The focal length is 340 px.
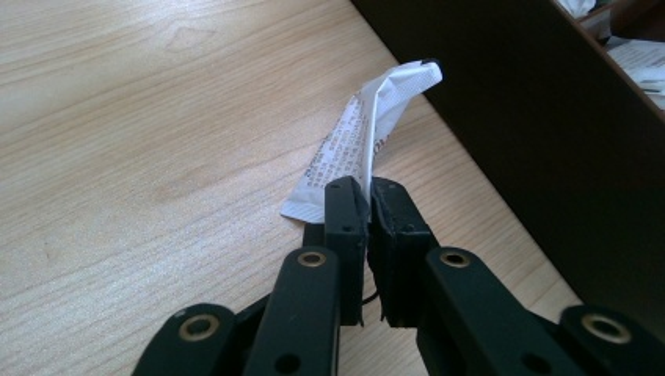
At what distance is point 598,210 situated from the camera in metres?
0.112

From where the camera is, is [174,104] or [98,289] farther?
[174,104]

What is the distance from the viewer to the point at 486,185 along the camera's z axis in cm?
14.7

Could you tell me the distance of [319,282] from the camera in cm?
6.3

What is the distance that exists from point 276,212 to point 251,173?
1.8cm

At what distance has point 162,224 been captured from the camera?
0.115 metres

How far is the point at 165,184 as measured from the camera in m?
0.120

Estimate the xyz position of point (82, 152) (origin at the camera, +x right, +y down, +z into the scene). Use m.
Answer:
(-0.088, -0.012, 0.118)

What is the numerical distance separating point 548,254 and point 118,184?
0.167 metres

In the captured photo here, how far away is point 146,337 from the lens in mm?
103

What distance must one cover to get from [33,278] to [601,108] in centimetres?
17.6

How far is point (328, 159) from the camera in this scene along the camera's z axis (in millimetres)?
120

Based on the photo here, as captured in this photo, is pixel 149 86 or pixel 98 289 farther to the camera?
pixel 149 86

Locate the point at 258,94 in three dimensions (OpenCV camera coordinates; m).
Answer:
(-0.031, -0.038, 0.140)

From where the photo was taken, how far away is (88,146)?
4.69 inches

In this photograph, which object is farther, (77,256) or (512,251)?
(512,251)

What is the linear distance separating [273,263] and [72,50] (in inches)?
4.46
